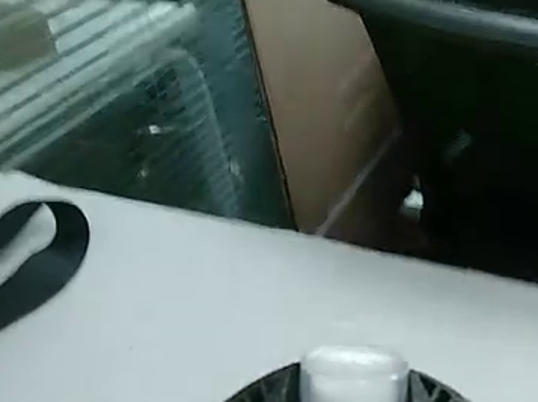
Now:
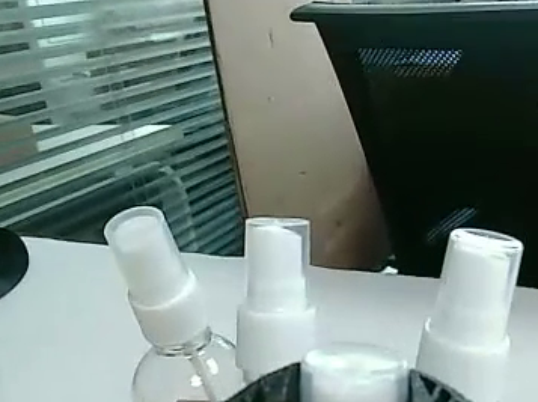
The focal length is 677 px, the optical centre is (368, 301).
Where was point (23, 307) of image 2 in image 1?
[93, 290]
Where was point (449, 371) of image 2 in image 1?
out of view
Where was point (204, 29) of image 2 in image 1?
out of view
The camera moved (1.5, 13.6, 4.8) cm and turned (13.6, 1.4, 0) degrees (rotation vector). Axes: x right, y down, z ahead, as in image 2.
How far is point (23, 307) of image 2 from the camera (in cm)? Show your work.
Same point in image 1: (93, 290)
Lens distortion: small
With the camera's turn undone = (93, 290) rotated by (-13.6, -1.4, 0) degrees = (66, 454)
Disparity in y = 454 - 307 = 147 px
Pixels from centre = 454 - 301 = 153 px
Depth = (focal length * move down - pixels from centre * move ahead) / disparity = (677 * 13.6 - 153 * 4.8) / 147 = (9207.2 - 734.4) / 147 = 8472.8 / 147 = 57.6 cm
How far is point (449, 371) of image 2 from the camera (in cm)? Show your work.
Same point in image 1: out of view, so can't triangulate
Estimated depth ≈ 18.0 cm
